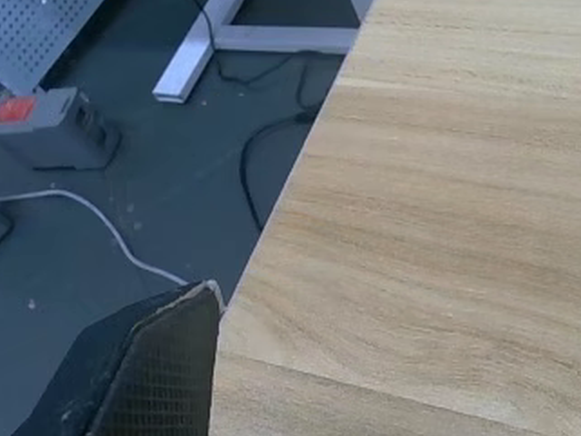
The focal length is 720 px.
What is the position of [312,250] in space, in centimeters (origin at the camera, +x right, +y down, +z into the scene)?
(0.6, 0.9, 18.8)

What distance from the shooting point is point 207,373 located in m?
0.102

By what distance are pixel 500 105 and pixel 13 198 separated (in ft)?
4.048

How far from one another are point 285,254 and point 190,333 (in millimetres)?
95

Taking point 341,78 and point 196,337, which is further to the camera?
point 341,78

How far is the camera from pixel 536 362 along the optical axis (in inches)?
5.68

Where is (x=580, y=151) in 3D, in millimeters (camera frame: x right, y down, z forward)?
(74, -17, 174)

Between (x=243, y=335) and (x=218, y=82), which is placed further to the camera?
(x=218, y=82)

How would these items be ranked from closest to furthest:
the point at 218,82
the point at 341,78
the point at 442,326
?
the point at 442,326 < the point at 341,78 < the point at 218,82

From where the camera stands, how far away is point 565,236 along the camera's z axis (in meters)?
0.161

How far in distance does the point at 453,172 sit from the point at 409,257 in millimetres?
28

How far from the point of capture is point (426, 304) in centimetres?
16.4

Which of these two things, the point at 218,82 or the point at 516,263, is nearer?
the point at 516,263

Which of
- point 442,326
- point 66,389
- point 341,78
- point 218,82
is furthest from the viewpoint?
point 218,82

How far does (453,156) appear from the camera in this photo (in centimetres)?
19.0

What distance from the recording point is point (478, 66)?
0.208m

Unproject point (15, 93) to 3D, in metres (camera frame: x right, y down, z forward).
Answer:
(-0.505, -0.231, 1.415)

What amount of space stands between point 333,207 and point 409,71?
0.176ft

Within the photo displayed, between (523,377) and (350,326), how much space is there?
0.043 metres

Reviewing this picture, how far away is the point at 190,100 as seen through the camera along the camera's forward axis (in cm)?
131.9

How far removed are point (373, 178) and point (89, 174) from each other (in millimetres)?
1149

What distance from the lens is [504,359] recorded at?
148 millimetres

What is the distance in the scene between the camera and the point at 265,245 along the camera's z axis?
7.73 inches
